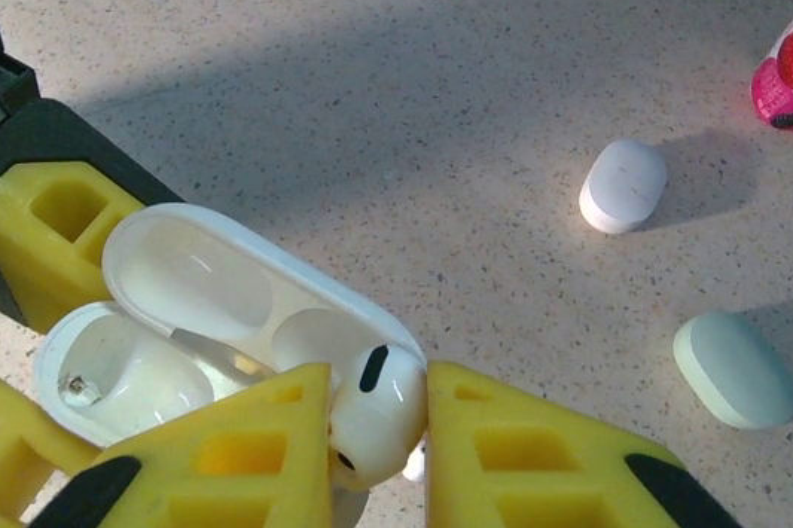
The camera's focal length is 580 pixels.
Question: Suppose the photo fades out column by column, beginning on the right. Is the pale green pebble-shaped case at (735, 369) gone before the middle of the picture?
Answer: Yes.

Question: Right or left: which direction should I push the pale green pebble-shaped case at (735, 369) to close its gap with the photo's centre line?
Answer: Left.

